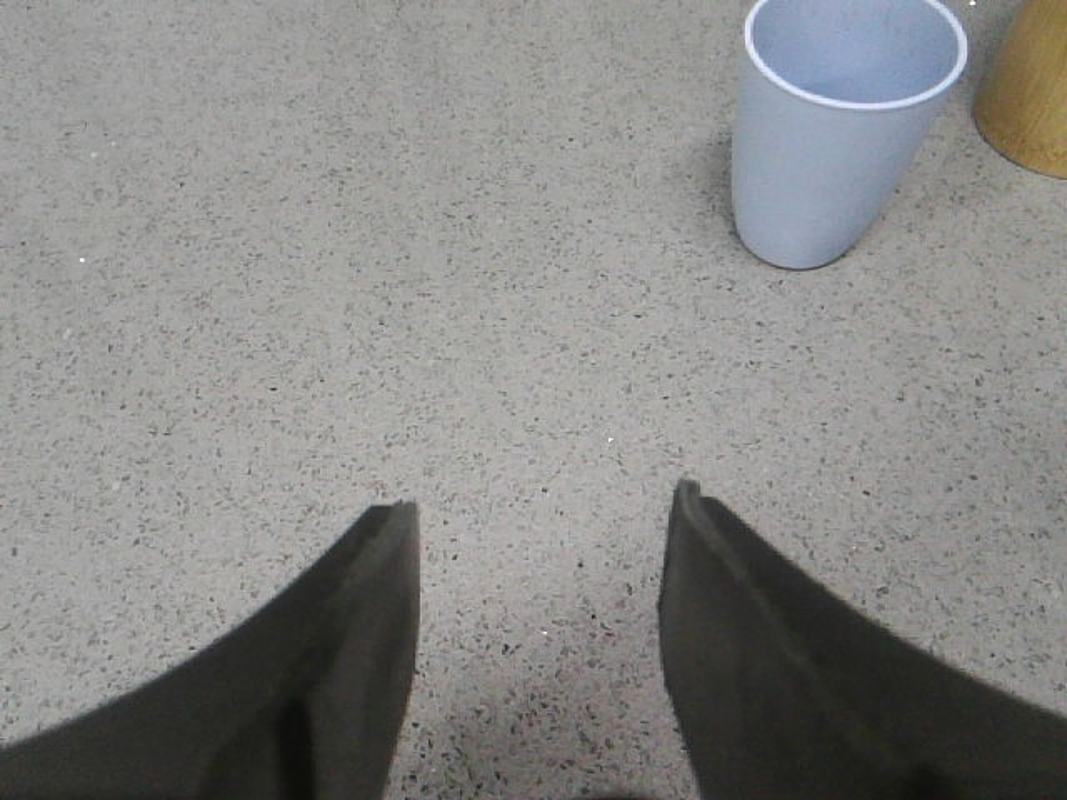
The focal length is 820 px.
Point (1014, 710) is 9.0 inches above the work surface.
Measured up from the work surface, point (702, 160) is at 0.0 inches.
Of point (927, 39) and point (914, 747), point (927, 39) is lower.
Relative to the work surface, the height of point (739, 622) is 8.3 inches.
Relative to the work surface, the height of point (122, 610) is 0.0 inches.
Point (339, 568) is 8.3 inches above the work surface.
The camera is 11.9 inches above the work surface.
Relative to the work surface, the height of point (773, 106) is 3.8 inches.
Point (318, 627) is 8.7 inches above the work surface.
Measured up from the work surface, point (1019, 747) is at 9.2 inches.
